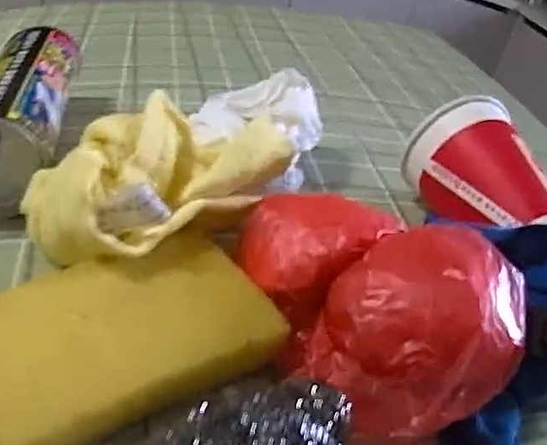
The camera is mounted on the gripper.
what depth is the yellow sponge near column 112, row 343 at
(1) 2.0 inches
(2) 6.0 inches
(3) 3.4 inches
2
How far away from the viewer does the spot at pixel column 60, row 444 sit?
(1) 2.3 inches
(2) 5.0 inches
2
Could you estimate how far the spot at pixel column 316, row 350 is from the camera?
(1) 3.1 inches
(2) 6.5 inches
2
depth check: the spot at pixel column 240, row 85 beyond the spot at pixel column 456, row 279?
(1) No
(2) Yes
2
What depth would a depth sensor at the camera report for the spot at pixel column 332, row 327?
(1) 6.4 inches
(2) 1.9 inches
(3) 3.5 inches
1
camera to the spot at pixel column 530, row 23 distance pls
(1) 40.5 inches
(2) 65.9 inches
2
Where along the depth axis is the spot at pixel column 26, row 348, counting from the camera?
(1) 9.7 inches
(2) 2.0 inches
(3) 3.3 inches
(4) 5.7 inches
4
